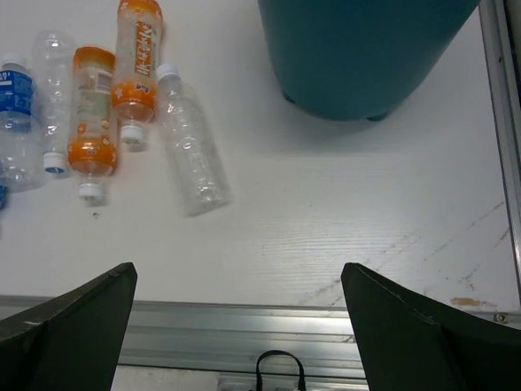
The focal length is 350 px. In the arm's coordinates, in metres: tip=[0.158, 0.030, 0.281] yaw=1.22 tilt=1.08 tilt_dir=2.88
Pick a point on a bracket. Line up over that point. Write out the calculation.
Bracket: at (282, 390)
Going straight down, the gripper lands at: (279, 289)
Error right in the image ~ 0.000 m
Error up in the image ~ -0.116 m
Image right, in the arm's axes = (cos(yaw), sin(yaw)) = (cos(1.22), sin(1.22)) = (0.344, 0.939)
Image up, in the arm's axes = (-sin(yaw), cos(yaw)) = (-0.939, 0.344)
Move = error right * image right + error up * image up = 0.000 * (0.344, 0.939) + (-0.116) * (-0.939, 0.344) = (0.109, -0.040) m
New position = tip + move = (0.158, 0.030) + (0.109, -0.040) = (0.267, -0.010) m
Distance to move = sqrt(0.109**2 + (-0.040)**2) = 0.116 m
Lined up before the move (within 0.02 m)? 0.116 >= 0.02, so no
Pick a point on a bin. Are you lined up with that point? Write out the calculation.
Bin: at (370, 53)
Going straight down, the gripper lands at: (279, 289)
Error right in the image ~ 0.097 m
Error up in the image ~ 0.196 m
Image right, in the arm's axes = (cos(yaw), sin(yaw)) = (cos(1.22), sin(1.22)) = (0.344, 0.939)
Image up, in the arm's axes = (-sin(yaw), cos(yaw)) = (-0.939, 0.344)
Move = error right * image right + error up * image up = 0.097 * (0.344, 0.939) + 0.196 * (-0.939, 0.344) = (-0.151, 0.159) m
New position = tip + move = (0.158, 0.030) + (-0.151, 0.159) = (0.007, 0.189) m
Distance to move = sqrt((-0.151)**2 + 0.159**2) = 0.219 m
Lined up (within 0.02 m)? 0.219 >= 0.02, so no
